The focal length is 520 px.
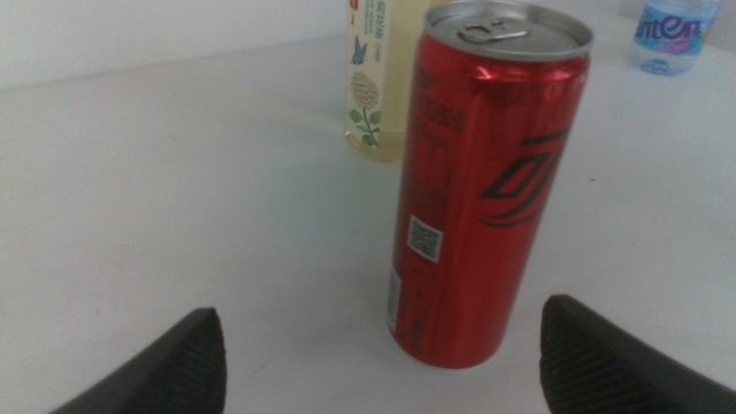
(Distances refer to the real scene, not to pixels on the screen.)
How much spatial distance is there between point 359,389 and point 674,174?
0.973ft

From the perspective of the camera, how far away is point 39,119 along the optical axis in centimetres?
42.1

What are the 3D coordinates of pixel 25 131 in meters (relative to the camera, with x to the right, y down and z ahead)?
(-0.264, -0.058, 0.404)

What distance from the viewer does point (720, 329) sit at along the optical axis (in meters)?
0.265

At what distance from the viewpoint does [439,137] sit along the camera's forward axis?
6.62 inches

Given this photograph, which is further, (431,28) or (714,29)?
(714,29)

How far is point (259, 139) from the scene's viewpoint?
0.408 meters

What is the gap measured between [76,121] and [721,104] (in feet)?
1.869

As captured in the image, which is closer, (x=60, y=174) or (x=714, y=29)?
(x=60, y=174)

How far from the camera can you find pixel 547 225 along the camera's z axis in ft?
1.086

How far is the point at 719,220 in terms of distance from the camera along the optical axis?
34.1 cm

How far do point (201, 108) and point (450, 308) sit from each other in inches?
12.58

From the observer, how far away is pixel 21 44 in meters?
0.455

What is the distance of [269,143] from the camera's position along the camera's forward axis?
1.325 ft

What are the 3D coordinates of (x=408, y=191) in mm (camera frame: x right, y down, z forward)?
(15, -6, 194)

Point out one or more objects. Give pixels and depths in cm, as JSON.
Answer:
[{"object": "can", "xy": [477, 196], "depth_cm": 17.4}, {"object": "table", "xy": [173, 196], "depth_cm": 34.1}]

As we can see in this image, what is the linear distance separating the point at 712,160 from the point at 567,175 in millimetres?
124

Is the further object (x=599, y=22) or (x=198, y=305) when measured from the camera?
(x=599, y=22)
